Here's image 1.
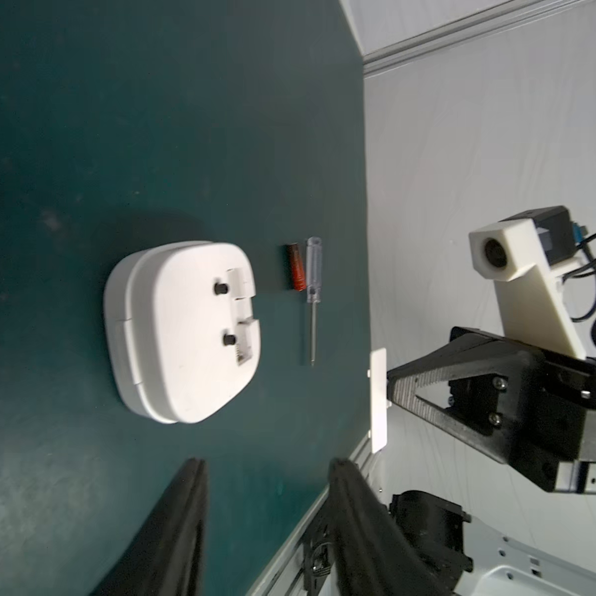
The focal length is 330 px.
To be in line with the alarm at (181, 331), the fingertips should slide 0.044 meters to the left.
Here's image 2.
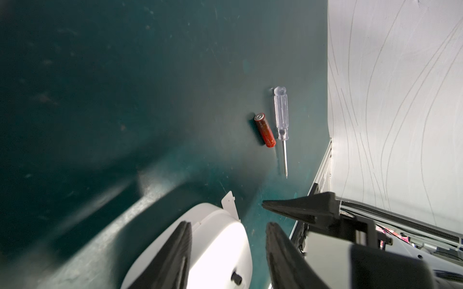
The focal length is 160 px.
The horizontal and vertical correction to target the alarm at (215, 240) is 0.009 meters to the left and 0.015 meters down.
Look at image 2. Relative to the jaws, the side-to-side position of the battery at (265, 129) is 0.044 meters to the right.
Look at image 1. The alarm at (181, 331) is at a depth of 0.164 meters.
